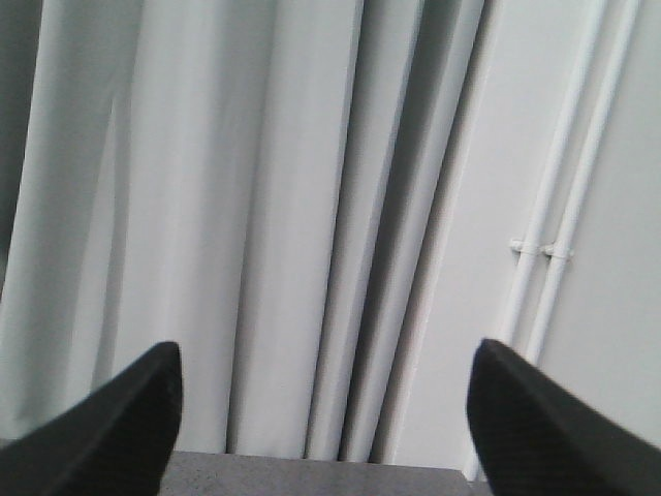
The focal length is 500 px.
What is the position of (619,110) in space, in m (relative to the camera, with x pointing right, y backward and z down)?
(0.376, -0.673, -0.168)

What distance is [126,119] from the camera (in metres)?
0.627

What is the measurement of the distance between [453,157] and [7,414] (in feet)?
2.163

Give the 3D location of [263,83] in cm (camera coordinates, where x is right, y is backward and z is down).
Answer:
(-8.6, -62.2, -18.9)

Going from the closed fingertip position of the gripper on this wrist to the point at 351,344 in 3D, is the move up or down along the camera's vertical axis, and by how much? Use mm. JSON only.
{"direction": "down", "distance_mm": 118}

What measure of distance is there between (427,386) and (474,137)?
35.9 cm

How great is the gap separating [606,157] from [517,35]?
0.678ft

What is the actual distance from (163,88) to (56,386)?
1.338 feet

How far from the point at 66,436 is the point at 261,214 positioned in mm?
592

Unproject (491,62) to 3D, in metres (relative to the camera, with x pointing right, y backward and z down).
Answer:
(0.199, -0.646, -0.222)

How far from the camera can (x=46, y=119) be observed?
1.899ft

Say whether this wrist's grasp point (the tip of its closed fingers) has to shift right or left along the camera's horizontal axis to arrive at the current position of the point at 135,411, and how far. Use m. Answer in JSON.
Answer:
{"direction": "left", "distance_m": 0.035}

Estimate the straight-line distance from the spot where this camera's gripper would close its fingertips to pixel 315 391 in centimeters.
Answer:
63.1

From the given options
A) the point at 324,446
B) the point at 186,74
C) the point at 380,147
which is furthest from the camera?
the point at 324,446

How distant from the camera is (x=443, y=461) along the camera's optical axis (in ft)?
2.525

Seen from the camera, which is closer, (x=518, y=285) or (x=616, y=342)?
(x=518, y=285)

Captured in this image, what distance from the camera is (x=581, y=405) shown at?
0.087 metres

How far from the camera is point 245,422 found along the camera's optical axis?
71.7 cm

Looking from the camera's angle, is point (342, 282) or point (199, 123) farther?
point (342, 282)

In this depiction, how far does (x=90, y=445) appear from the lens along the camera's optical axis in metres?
0.073

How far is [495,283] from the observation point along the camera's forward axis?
0.716m

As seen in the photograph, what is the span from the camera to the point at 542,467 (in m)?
0.084

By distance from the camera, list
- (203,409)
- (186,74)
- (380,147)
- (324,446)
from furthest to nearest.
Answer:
(324,446), (203,409), (380,147), (186,74)

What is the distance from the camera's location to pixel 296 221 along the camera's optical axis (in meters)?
0.657

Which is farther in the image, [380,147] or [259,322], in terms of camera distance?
[259,322]

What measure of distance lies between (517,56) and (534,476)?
653mm

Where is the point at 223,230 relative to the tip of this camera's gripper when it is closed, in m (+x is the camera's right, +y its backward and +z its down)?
(-0.140, -0.523, -0.040)
